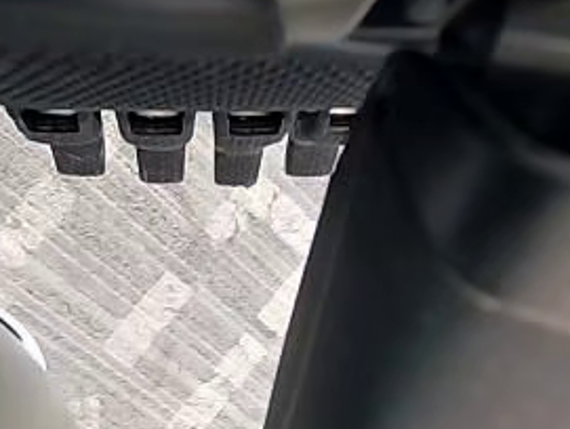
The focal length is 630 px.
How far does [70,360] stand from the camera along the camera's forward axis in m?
0.624

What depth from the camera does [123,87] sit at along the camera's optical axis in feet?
0.234

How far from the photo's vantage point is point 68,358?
62.3 centimetres

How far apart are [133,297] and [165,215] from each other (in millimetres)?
94

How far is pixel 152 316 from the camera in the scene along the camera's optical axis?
66.5cm

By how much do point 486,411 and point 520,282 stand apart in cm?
1.1

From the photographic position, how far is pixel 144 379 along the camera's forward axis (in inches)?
26.17

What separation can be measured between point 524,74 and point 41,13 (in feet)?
0.124

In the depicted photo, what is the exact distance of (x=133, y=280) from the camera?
65.2cm

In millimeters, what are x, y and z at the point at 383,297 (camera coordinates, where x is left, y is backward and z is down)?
(-9, -57, 7)

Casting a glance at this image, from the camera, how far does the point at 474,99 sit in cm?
5.3

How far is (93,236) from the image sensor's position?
2.065ft

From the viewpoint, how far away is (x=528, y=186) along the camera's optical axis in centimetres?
4.8

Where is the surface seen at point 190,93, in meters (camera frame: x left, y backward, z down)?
(0.011, -0.075, -0.014)

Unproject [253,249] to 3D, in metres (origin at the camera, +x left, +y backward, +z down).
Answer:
(0.035, -0.717, 0.038)

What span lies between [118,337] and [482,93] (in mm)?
641

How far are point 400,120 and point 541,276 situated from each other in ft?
0.059
